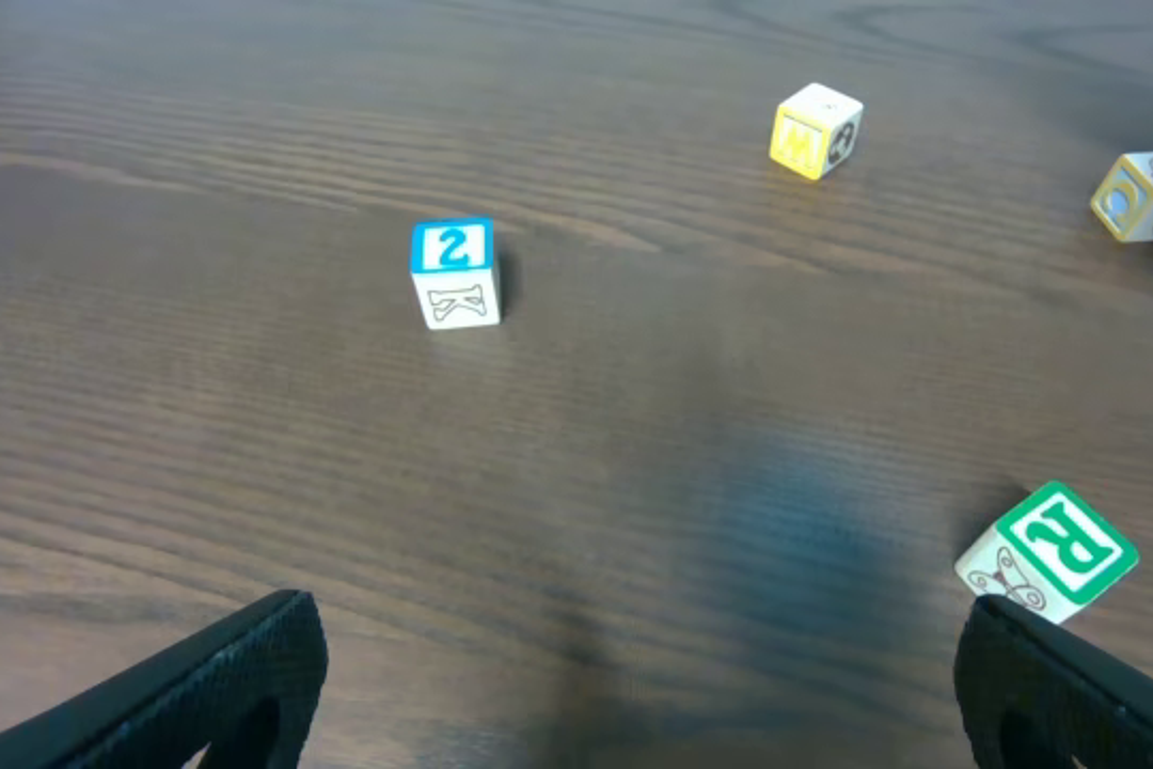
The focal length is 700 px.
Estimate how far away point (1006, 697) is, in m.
0.083
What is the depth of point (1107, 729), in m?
0.066
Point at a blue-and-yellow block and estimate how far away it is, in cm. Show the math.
Pixel: (1143, 195)
Endpoints: (1146, 152), (1146, 242)
Span in pixels = 242 − 152 = 90 px
True span ≈ 4.0 cm
Depth = focal length × true span / span in pixels = 700 × 4.0 / 90 = 31.1 cm
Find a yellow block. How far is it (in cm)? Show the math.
Pixel: (814, 135)
Endpoints: (796, 172), (830, 91)
Span in pixels = √((830 − 796)² + (172 − 91)²) = 88 px
True span ≈ 4.0 cm
Depth = focal length × true span / span in pixels = 700 × 4.0 / 88 = 31.8 cm
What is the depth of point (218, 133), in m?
0.353
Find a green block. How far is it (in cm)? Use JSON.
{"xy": [1047, 556], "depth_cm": 19.1}
